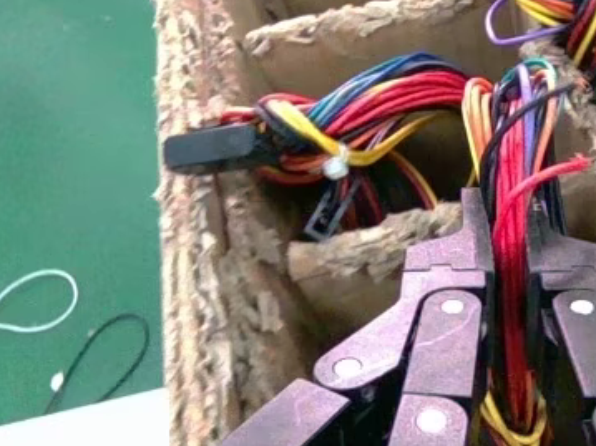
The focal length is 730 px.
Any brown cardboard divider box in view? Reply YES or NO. YES
